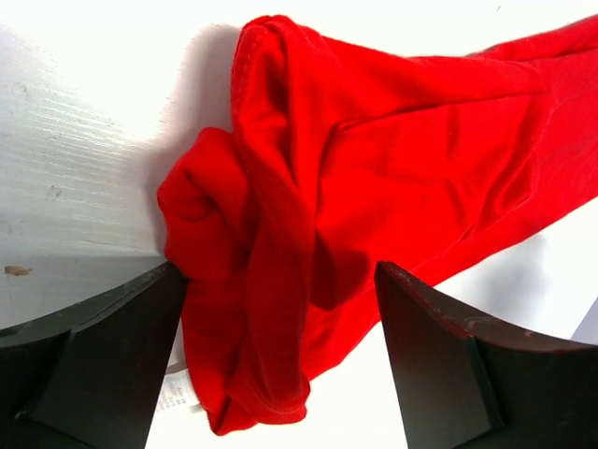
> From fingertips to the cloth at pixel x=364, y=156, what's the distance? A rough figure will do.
roughly 6 centimeters
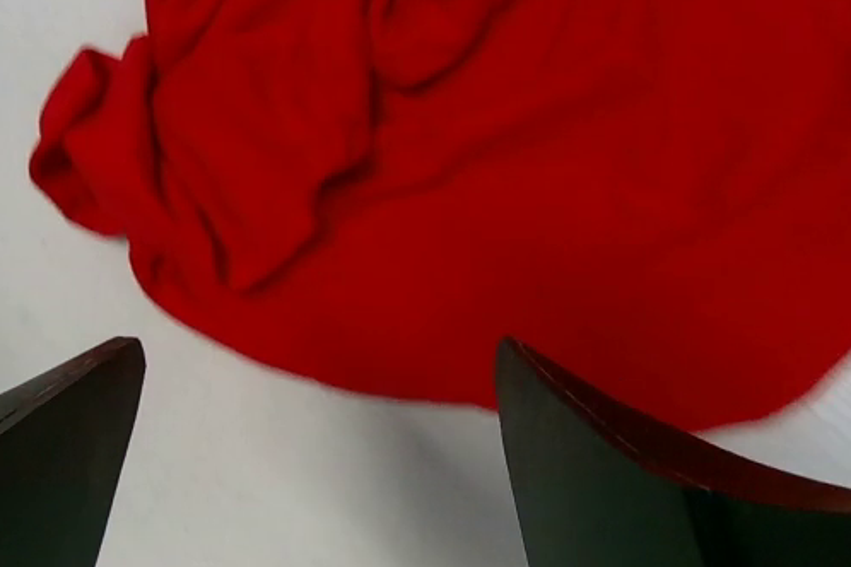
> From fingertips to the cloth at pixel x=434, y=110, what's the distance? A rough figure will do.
roughly 15 centimeters
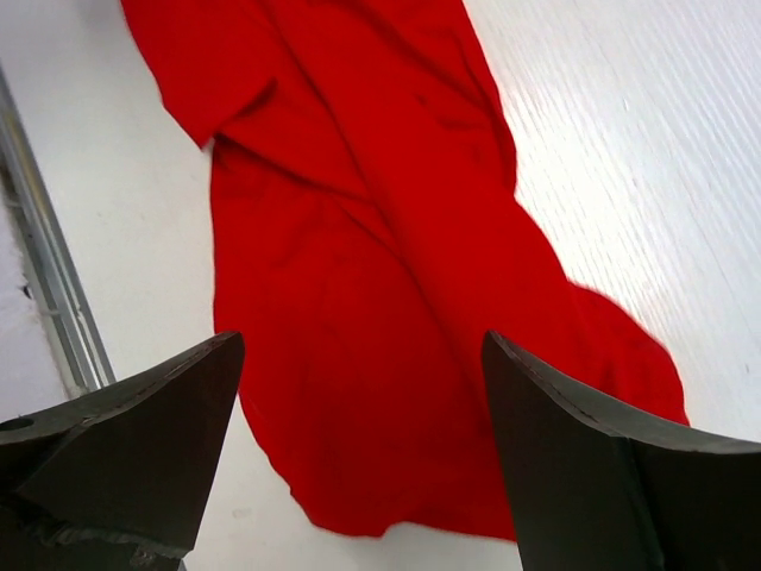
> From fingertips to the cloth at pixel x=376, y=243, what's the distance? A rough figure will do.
roughly 13 centimeters
